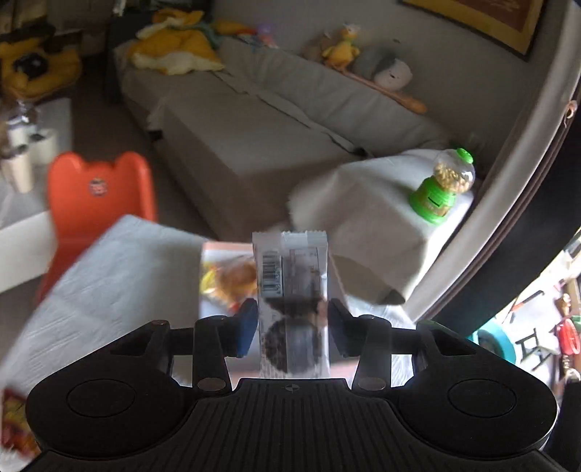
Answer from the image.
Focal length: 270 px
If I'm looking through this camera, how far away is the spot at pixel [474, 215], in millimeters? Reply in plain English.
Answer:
Roughly 661 millimetres from the viewpoint.
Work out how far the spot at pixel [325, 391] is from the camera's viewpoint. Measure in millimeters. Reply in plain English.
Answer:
Its depth is about 58 millimetres.
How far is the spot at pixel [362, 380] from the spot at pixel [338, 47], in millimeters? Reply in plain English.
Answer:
About 1514 millimetres, straight-line.
